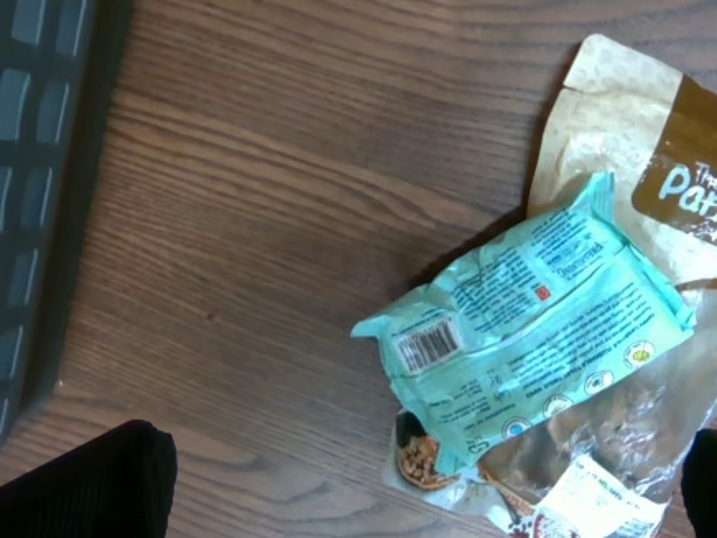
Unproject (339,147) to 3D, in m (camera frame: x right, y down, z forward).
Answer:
(-0.008, -0.059, 0.261)

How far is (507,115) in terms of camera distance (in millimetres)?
241

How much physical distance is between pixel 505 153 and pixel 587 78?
1.92 inches

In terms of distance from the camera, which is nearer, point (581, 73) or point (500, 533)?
point (581, 73)

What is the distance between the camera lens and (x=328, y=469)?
289 mm

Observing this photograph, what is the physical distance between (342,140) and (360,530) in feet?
0.68

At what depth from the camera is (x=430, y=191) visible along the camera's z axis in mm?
254

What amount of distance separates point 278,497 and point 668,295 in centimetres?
22.5

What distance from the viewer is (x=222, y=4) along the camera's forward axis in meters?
0.26

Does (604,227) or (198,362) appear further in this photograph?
(198,362)

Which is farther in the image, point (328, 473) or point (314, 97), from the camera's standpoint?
point (328, 473)

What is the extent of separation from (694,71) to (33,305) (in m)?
0.32

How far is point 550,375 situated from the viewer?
207 mm

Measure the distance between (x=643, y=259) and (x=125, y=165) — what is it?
0.25 meters

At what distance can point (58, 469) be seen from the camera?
7.8cm

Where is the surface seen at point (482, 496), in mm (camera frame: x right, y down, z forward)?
(57, 103, 237)

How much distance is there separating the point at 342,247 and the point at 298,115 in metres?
0.07

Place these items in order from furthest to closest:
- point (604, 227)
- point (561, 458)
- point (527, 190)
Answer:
point (527, 190) → point (561, 458) → point (604, 227)

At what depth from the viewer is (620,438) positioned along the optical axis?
0.21 m

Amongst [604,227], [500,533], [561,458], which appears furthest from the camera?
[500,533]

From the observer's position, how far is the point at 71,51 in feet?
0.76

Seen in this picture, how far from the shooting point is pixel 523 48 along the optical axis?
0.23m

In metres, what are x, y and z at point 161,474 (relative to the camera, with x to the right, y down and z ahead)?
(-0.036, 0.038, 0.104)
